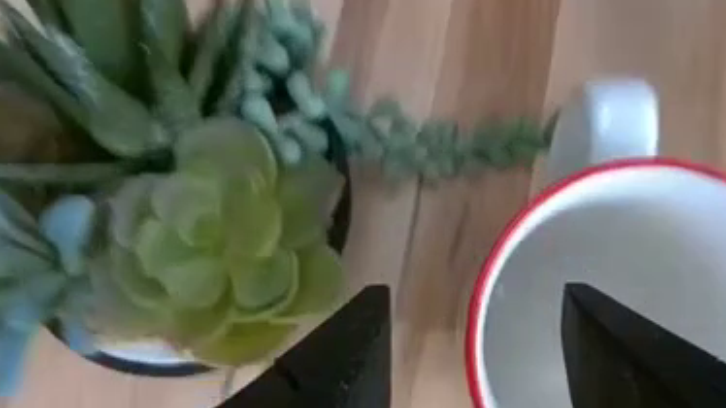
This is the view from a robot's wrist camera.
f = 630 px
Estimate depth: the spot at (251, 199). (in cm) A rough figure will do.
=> 17
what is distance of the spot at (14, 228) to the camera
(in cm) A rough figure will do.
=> 15
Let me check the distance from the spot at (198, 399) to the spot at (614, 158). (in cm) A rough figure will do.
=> 17
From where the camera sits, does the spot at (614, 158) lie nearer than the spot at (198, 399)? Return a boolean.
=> true
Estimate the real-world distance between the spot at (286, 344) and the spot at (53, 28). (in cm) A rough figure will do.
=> 9
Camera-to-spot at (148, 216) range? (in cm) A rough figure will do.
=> 17
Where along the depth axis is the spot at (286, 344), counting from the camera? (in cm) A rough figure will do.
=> 17
